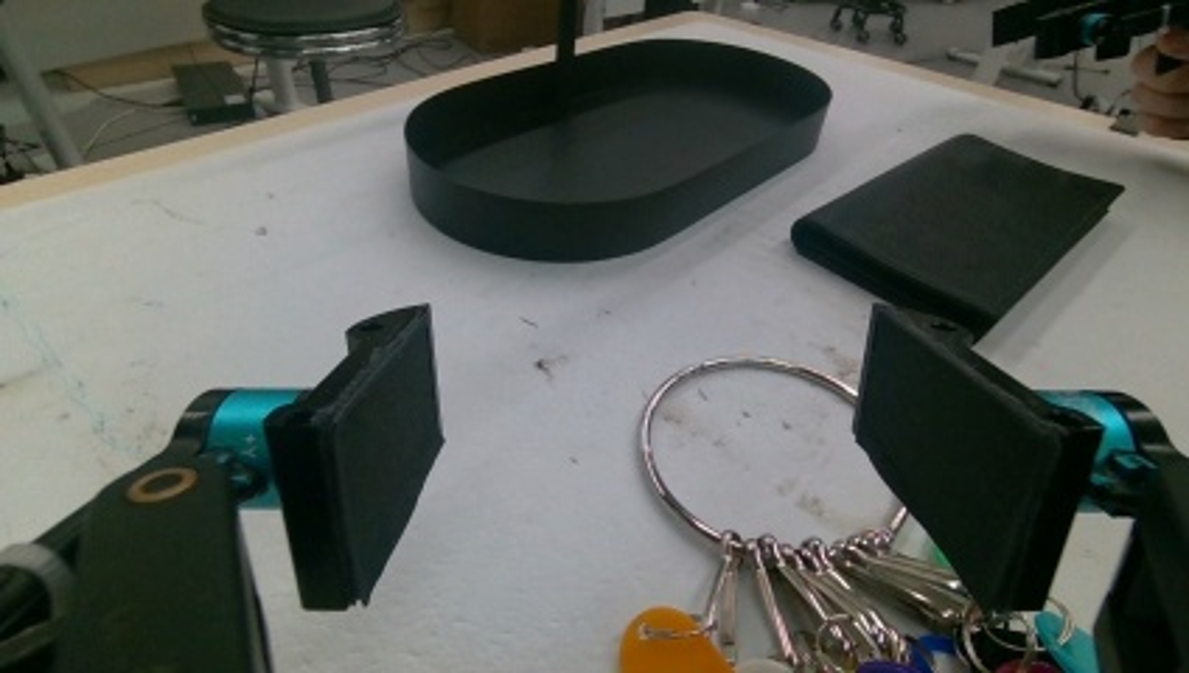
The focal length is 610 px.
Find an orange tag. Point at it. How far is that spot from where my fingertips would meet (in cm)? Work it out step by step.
Where the fingertips would meet: at (646, 376), depth ~ 11.4 cm
Orange tag: at (666, 646), depth ~ 14.3 cm
Ahead = object depth - fingertip depth = 14.3 - 11.4 = 2.9 cm
Right of the fingertips ~ 0.7 cm
Down from the fingertips ~ 6.5 cm
Straight-line distance = sqrt(ahead**2 + right**2 + down**2) = sqrt(2.9**2 + 0.7**2 + 6.5**2) = 7.2 cm
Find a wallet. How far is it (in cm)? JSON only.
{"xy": [946, 234], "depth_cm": 28.6}
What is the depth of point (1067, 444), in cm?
6.6
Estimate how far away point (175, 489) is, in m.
0.062
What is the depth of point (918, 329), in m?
0.092
